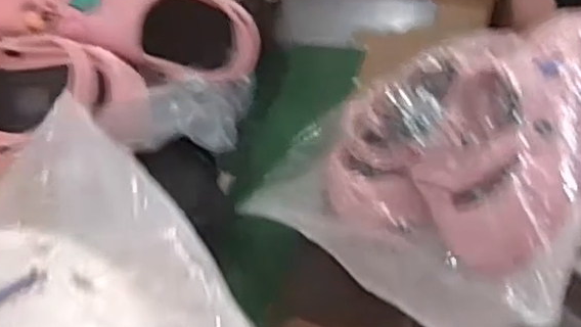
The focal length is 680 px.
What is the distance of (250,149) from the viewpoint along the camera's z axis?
735mm

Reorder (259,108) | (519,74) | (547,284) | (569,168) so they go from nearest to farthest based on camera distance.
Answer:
(547,284) < (569,168) < (519,74) < (259,108)

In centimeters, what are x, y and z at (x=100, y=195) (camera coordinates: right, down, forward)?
(-9.5, 1.6, 35.2)

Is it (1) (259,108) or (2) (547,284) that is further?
(1) (259,108)

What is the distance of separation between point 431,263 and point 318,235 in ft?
0.34

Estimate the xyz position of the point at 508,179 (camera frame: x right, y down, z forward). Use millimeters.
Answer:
(154, 11, 471)

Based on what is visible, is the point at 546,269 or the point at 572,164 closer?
the point at 546,269

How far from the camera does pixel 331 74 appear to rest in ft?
2.68

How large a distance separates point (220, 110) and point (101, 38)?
11.7 centimetres

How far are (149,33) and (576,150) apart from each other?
505 mm

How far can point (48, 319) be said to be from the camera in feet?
0.85

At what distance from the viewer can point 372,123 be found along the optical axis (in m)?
0.57

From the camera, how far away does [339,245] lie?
557 millimetres

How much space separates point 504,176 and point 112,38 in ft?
1.14

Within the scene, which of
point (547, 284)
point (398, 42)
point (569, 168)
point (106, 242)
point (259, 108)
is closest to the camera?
point (106, 242)

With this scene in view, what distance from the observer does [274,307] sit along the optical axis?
56.5 centimetres

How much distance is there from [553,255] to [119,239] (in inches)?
10.61

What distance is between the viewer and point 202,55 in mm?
824

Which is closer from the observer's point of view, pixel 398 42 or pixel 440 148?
pixel 440 148

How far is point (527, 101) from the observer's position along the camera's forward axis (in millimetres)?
516

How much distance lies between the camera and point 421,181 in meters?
0.53

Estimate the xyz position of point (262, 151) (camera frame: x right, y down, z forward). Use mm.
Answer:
(-30, -13, 733)

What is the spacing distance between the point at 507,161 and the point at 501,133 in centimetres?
2.7
